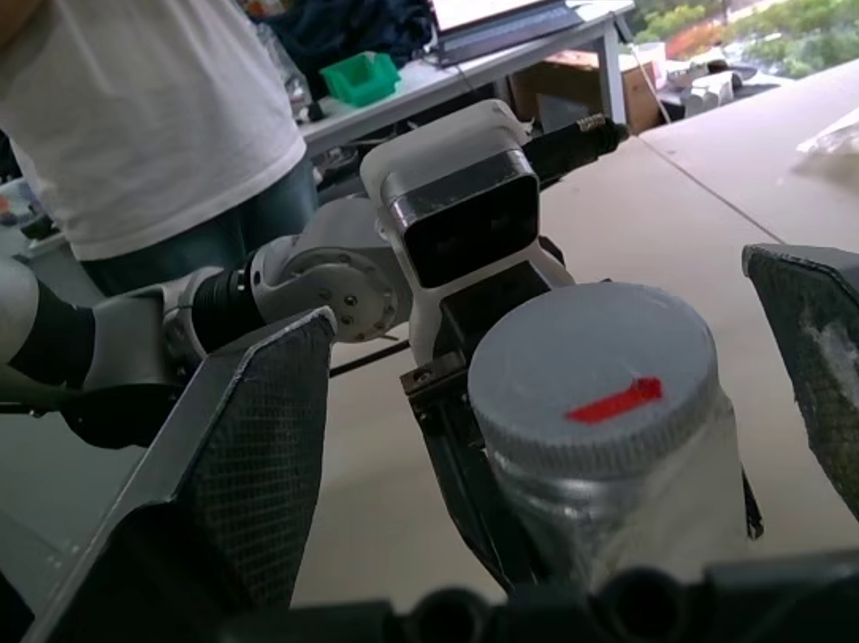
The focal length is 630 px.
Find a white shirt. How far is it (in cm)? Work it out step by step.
Pixel: (137, 95)
Edges: (20, 166), (249, 24)
Size in pixels = sqrt((249 - 20)^2 + (166 - 24)^2) = 269 px
True size ≈ 36.6 cm
Distance from the camera = focal length * true size / size in pixels = 630 * 36.6 / 269 = 85.7 cm
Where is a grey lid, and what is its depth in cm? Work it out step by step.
Pixel: (566, 372)
Edges: (469, 380), (717, 380)
Size in pixels = 717 - 469 = 248 px
True size ≈ 3.9 cm
Distance from the camera = focal length * true size / size in pixels = 630 * 3.9 / 248 = 9.9 cm
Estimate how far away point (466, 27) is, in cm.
142.8
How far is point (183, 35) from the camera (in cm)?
84.9
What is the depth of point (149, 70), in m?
0.833
